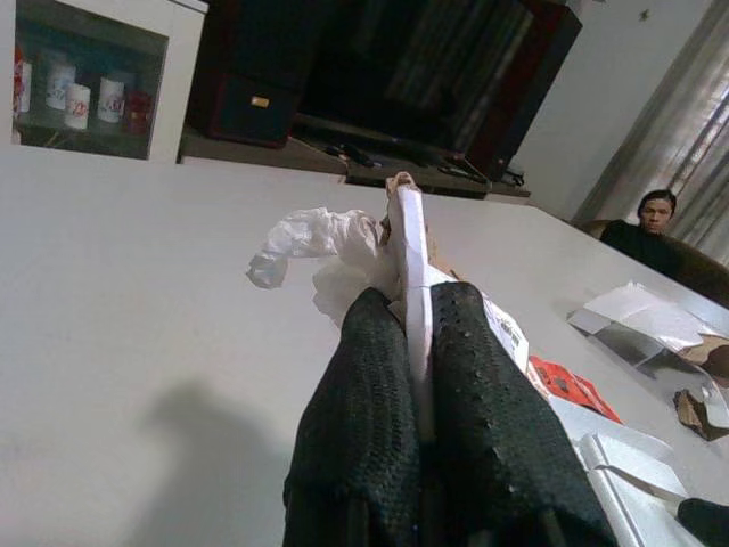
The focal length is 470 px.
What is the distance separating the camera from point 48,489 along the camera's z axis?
0.591 ft

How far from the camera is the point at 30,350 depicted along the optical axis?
236 mm

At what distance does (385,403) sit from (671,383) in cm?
60.5

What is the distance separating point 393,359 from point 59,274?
306 mm

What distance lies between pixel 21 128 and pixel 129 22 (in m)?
0.268

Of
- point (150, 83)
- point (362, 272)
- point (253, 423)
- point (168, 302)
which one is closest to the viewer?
point (362, 272)

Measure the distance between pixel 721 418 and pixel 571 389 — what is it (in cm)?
17.1

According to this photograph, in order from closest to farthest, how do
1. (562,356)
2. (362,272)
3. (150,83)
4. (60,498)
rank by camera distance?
(362,272) < (60,498) < (562,356) < (150,83)

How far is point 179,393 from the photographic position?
0.810 feet

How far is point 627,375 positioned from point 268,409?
0.425m

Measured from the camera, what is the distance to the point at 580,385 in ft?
1.384

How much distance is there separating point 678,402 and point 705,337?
8.7cm

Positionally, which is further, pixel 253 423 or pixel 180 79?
pixel 180 79

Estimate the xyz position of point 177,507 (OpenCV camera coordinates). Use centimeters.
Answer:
(-7.7, 9.8, 19.2)

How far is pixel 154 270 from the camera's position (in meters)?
0.343

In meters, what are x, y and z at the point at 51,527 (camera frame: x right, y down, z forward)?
(-0.114, 0.093, 0.169)

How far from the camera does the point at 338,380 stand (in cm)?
6.6

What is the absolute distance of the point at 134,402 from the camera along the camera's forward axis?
23.1 cm

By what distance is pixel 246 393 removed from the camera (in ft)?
0.870

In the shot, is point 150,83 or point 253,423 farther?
point 150,83

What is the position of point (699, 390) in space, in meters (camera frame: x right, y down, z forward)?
(0.363, 0.128, 0.493)

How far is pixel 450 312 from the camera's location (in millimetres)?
75

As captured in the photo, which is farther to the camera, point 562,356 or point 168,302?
point 562,356
